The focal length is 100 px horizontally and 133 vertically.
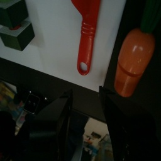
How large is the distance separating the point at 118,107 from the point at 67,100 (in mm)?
53

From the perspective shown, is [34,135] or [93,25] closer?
[34,135]

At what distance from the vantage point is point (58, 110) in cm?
8.7

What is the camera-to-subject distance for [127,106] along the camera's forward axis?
0.086 metres

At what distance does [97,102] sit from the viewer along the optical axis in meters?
0.246

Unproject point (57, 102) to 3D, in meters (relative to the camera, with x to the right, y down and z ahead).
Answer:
(-0.024, 0.017, 0.100)

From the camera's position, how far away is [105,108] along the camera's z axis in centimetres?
12.2

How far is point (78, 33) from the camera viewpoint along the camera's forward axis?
0.170 meters

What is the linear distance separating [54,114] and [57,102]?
0.066 ft

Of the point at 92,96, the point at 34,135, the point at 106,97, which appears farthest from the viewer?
the point at 92,96

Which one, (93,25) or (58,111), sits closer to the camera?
(58,111)

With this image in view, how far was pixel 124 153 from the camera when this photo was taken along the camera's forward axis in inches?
3.16

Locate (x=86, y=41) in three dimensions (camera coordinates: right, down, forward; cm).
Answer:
(0.8, -4.6, 15.6)

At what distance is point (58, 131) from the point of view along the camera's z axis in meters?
0.077

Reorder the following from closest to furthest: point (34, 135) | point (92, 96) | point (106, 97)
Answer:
1. point (34, 135)
2. point (106, 97)
3. point (92, 96)

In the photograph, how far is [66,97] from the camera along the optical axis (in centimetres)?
11.2

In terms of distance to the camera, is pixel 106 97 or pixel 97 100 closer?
pixel 106 97

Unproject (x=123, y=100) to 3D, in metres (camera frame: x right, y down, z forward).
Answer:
(0.042, 0.014, 0.097)

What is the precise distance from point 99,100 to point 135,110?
0.162 m

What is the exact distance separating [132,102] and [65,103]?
0.065 m

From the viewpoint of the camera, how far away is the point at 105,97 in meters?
0.116

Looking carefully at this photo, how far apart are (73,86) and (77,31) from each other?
108mm
